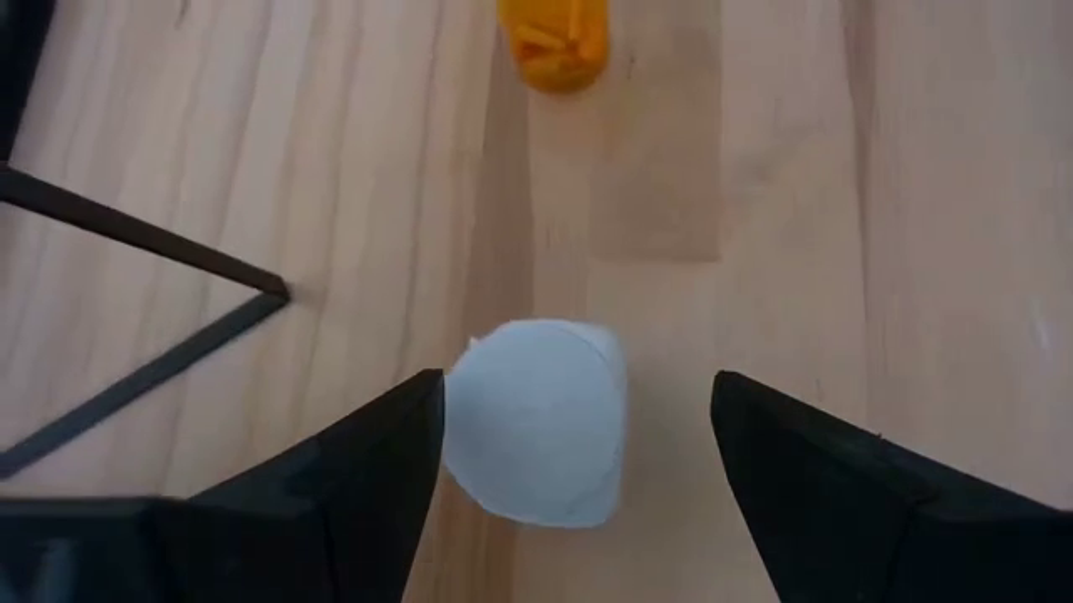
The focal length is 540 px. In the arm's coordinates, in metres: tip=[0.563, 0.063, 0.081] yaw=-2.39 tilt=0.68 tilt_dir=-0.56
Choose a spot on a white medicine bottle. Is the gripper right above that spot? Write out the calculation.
White medicine bottle: at (537, 422)
Going straight down, the gripper lands at: (590, 400)
Error right in the image ≈ -0.011 m
Error up in the image ≈ -0.005 m
Image right, in the arm's axes = (cos(yaw), sin(yaw)) = (cos(-2.39), sin(-2.39)) = (-0.731, -0.683)
Image up, in the arm's axes = (-sin(yaw), cos(yaw)) = (0.683, -0.731)
Move = error right × image right + error up × image up = -0.011 × (-0.731, -0.683) + (-0.005) × (0.683, -0.731) = (0.005, 0.011) m
Target = tip + move = (0.563, 0.063) + (0.005, 0.011) = (0.568, 0.074) m
Length of the move = √(0.005² + 0.011²) = 0.012 m
Lined up (within 0.02 m)? 0.012 < 0.02, so yes
